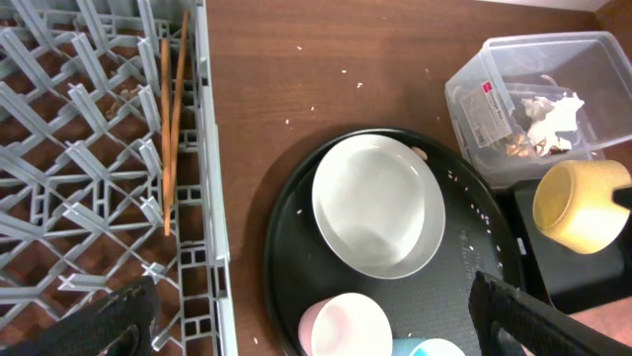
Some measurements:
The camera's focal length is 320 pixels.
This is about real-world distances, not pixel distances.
Now find how far the spot at pixel x=315, y=332 is from the spot at pixel x=71, y=47. Reply in plain English.
Answer:
About 41.1 cm, straight-line.
The spot at pixel x=136, y=60 is how far from the camera? Reply in plain English.
Answer:
Approximately 38.0 cm.
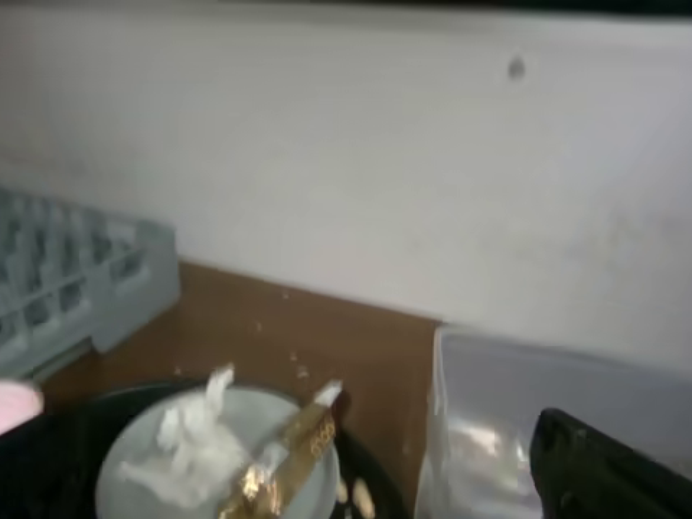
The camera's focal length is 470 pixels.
Now find how far the spot at pixel x=652, y=319 is from the spot at pixel x=547, y=368. Reply in plain English.
Answer:
About 25.6 cm, straight-line.
The spot at pixel x=541, y=291 is how far from the camera? Reply in plain English.
Answer:
Approximately 64.1 cm.
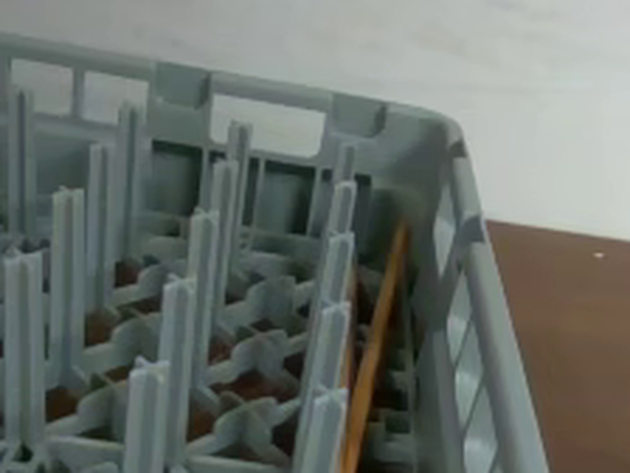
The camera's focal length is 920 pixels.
Now find how far the spot at pixel x=330, y=325 is from the spot at pixel x=457, y=88. Reply in plain English.
Answer:
About 28.9 cm, straight-line.
The spot at pixel x=232, y=282 is how far from the camera? Reply in plain English.
Answer:
Approximately 48.7 cm.
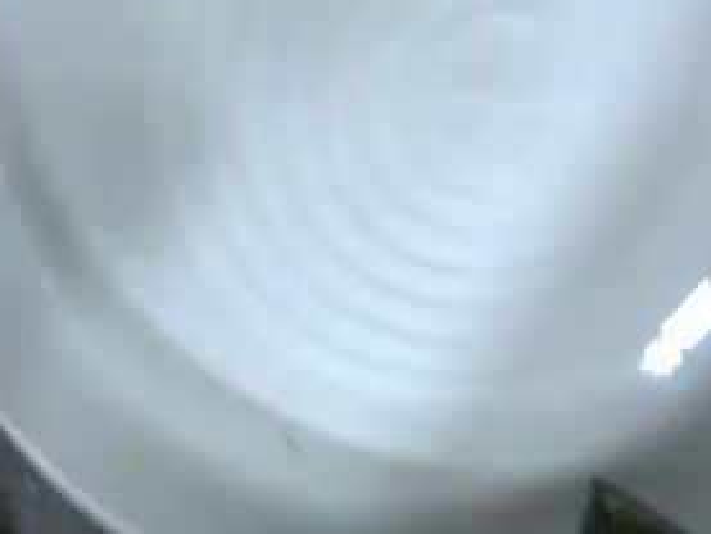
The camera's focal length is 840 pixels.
Now find how far the spot at pixel x=699, y=463 is from the spot at pixel x=455, y=78. Reply in plain English.
Answer:
About 8.9 cm, straight-line.
The spot at pixel x=327, y=486 is how far from the camera? Reply in plain English.
Answer:
Approximately 16.6 cm.
